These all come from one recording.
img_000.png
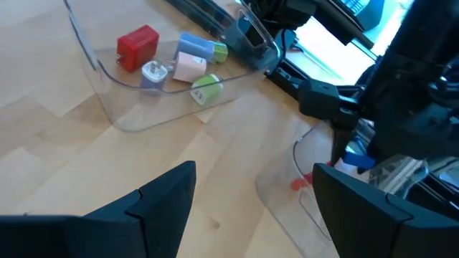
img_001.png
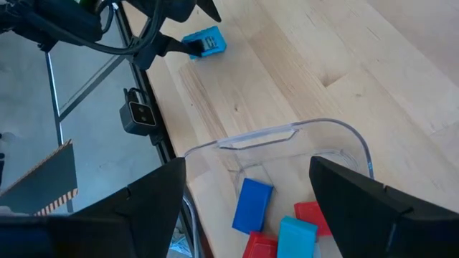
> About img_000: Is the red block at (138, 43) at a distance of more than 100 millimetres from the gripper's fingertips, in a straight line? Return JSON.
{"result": true}
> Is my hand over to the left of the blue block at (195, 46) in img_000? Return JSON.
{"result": false}
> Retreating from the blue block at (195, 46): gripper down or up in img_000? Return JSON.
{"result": "down"}
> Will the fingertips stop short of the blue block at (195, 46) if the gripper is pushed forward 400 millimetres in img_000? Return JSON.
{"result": false}
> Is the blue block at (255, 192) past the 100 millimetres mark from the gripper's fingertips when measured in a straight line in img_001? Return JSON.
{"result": true}
